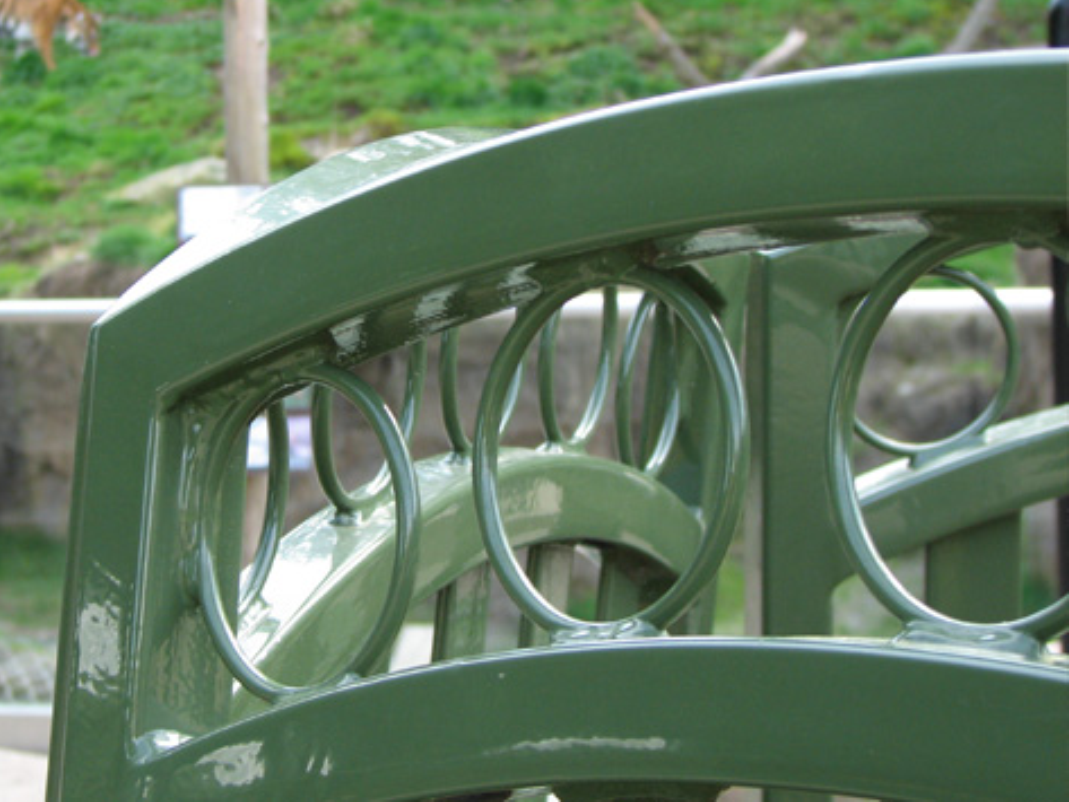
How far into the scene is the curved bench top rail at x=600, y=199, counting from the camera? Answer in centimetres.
about 74.9 cm
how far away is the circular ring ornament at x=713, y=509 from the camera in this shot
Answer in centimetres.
about 75.7 cm
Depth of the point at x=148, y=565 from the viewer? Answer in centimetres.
about 77.8 cm
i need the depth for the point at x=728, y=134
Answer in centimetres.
about 74.1 cm
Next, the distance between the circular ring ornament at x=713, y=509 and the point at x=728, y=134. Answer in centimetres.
about 11.5 cm
